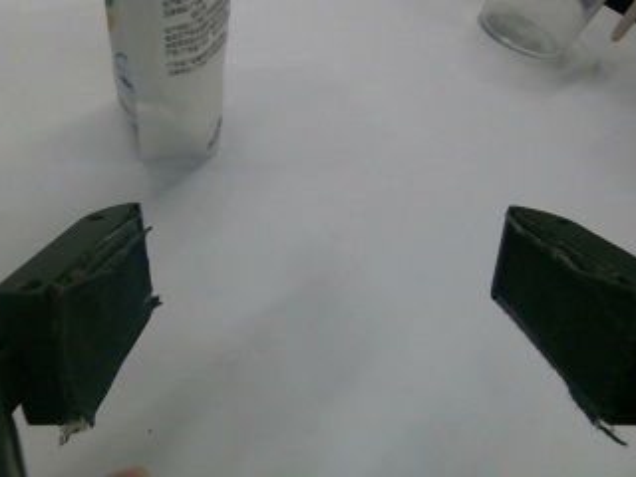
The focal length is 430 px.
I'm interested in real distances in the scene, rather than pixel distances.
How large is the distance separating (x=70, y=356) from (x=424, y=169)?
0.684 ft

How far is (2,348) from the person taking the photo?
0.213ft

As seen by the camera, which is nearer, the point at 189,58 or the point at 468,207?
the point at 189,58

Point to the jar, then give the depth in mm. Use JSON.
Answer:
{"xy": [537, 22], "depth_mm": 349}

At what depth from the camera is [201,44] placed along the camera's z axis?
0.156m

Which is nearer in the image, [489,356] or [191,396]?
[191,396]

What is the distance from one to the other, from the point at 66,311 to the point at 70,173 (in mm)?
137

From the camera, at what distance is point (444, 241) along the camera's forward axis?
8.39 inches

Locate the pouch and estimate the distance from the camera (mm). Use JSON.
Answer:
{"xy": [171, 80], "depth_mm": 156}

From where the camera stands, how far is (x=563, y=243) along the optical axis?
84mm

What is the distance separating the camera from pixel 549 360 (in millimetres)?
86

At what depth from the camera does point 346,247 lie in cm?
19.5

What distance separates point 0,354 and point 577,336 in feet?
0.314

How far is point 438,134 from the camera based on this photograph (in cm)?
26.6

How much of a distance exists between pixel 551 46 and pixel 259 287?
33.9cm

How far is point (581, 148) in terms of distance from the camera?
298mm

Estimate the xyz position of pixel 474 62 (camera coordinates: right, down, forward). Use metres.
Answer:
(0.118, -0.134, 0.333)

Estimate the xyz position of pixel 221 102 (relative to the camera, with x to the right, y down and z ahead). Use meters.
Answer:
(-0.044, -0.062, 0.196)

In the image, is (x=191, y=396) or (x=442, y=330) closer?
(x=191, y=396)
